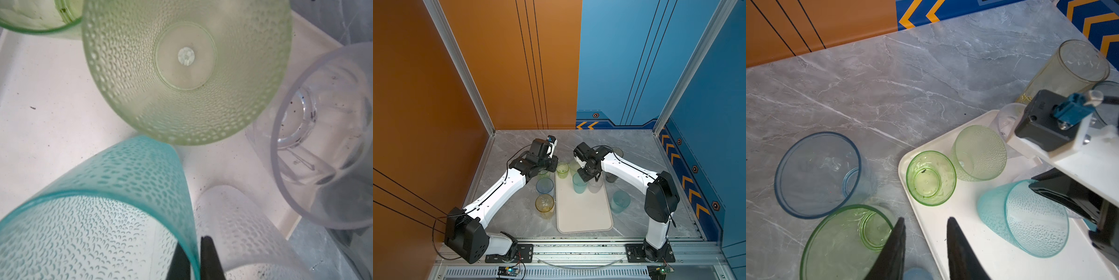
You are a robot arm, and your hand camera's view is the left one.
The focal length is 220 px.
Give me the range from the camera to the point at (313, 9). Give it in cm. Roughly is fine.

17 centimetres

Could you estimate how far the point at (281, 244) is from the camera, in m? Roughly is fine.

0.12 metres

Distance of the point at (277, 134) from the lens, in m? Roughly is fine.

0.10 metres

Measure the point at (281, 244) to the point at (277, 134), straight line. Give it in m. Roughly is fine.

0.06 metres

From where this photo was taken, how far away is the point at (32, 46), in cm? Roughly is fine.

17 centimetres

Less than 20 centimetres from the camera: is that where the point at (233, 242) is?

yes

